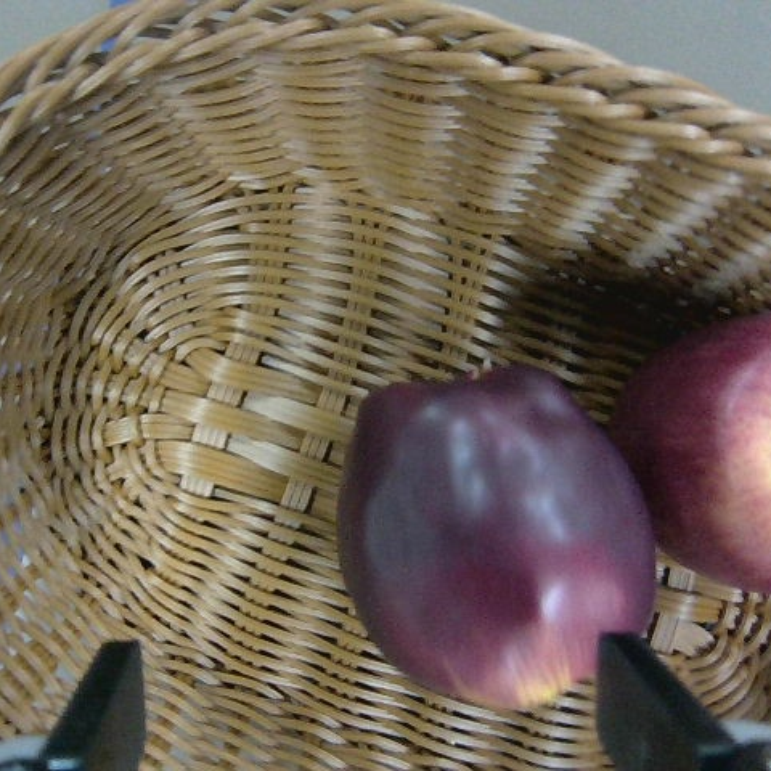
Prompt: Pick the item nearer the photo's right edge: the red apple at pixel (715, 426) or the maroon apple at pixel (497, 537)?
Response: the red apple

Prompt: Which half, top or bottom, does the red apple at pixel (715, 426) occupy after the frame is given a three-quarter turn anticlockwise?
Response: bottom

